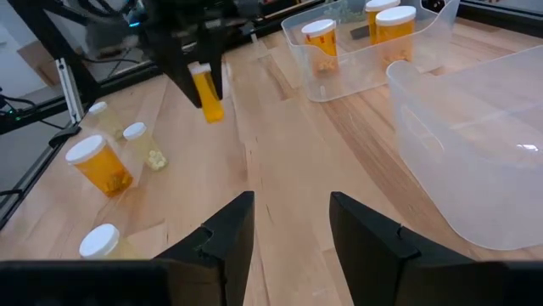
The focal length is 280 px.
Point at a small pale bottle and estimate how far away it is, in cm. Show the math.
Position in the image: (137, 134)
Opposite edges: (131, 126), (163, 167)
Size in pixels = sqrt((163 - 131)**2 + (167 - 126)**2) = 52 px
Physical size ~ 6.5 cm
Distance = focal length * physical size / size in pixels = 280 * 6.5 / 52 = 35.0 cm
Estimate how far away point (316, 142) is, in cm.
30.4
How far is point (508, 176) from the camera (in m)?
0.133
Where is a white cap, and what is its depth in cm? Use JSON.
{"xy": [98, 243], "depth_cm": 19.3}
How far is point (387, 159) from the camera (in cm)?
25.6
